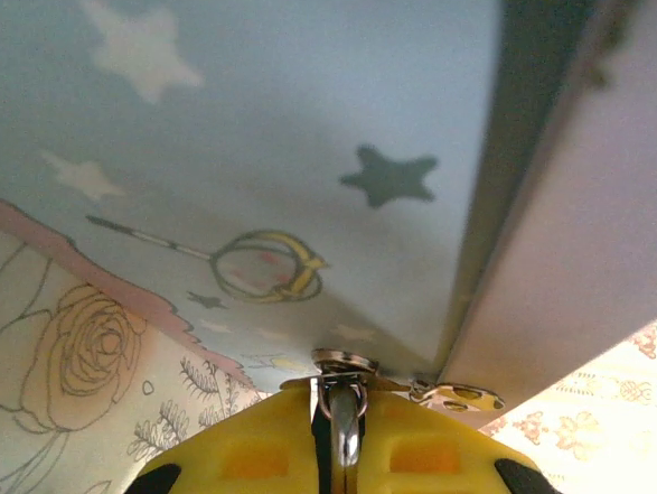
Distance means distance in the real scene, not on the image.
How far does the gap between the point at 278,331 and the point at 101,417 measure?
3.8 cm

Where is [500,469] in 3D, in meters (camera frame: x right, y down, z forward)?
(0.024, 0.031, 0.060)

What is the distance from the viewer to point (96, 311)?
7.6 centimetres

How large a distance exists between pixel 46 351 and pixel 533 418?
0.67 m

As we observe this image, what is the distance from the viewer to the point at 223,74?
0.03 metres

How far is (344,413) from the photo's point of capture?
0.240 ft

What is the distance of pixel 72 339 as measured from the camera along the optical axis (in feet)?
0.23

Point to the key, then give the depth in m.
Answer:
[346, 415], 0.073 m

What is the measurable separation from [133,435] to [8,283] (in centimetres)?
4.6

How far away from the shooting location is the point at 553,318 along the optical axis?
57 mm

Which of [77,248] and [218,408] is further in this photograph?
[218,408]

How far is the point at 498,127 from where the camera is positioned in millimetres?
34

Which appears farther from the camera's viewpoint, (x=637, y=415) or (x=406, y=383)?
(x=637, y=415)

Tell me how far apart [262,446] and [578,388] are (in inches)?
26.05

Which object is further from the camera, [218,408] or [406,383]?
[218,408]

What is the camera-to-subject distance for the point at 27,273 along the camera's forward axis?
62 mm

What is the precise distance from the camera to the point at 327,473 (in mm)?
69

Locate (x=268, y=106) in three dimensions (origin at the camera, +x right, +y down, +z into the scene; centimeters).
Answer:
(-0.5, -1.1, 3.5)
